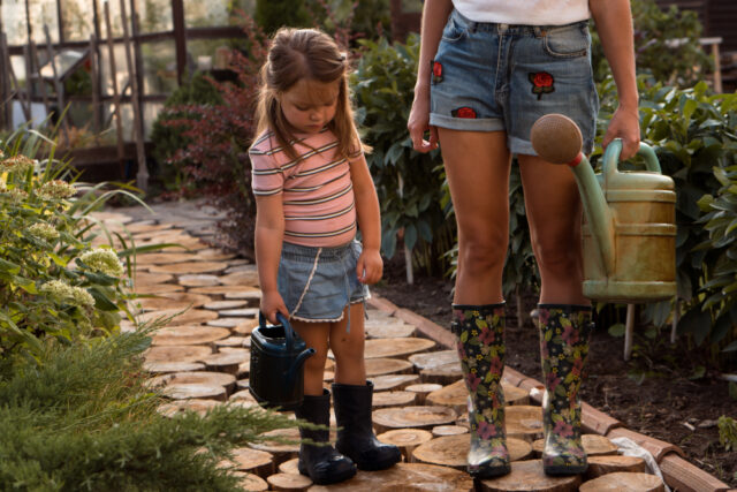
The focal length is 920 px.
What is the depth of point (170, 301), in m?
4.34
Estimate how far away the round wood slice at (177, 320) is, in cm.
402.0
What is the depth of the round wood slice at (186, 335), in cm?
366.0
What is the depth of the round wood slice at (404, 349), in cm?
346.1
